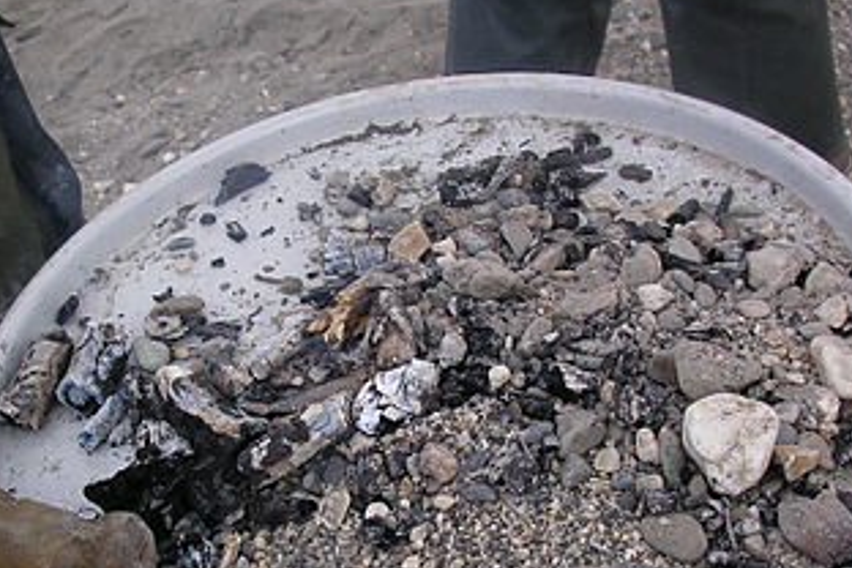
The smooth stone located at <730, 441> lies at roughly 92.2 cm from the camera.
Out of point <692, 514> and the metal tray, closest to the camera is point <692, 514>.
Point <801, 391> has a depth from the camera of 95.0 cm.
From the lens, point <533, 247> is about 106.6 cm away.
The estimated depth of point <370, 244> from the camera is 109.0 cm.
